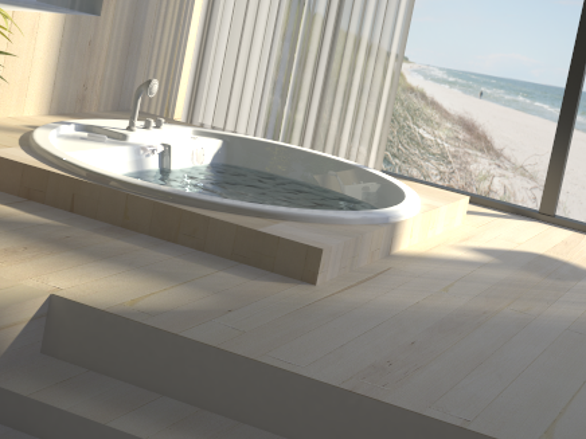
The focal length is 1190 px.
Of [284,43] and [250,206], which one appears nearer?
[250,206]

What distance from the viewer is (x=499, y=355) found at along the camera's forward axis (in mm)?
3578

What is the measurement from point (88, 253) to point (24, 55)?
1663mm

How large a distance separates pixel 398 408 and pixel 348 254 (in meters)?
1.22

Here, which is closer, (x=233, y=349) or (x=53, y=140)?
(x=233, y=349)

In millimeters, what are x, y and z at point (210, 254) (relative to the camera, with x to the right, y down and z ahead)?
(-276, 115, 4130)

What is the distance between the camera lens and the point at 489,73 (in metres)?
15.7

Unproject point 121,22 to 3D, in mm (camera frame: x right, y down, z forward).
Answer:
(-827, -959, 5821)

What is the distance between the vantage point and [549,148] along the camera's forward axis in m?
15.8

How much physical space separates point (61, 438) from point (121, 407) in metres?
0.16

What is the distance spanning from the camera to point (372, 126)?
6.08 m

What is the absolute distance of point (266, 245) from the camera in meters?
4.04

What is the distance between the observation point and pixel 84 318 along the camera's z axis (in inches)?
133

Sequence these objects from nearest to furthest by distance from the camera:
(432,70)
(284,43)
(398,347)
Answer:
(398,347) → (284,43) → (432,70)

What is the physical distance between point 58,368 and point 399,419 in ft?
3.18

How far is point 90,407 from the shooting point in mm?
3153

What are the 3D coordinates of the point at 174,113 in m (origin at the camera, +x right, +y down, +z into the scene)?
(-0.64, -0.58, 6.50)

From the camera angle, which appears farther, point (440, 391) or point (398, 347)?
point (398, 347)

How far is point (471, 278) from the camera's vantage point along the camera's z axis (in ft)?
14.6

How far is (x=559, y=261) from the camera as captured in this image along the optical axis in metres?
5.02

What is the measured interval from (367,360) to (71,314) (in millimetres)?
822

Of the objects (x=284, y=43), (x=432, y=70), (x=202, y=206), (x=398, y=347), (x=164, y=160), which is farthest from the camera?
(x=432, y=70)

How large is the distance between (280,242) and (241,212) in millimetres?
269
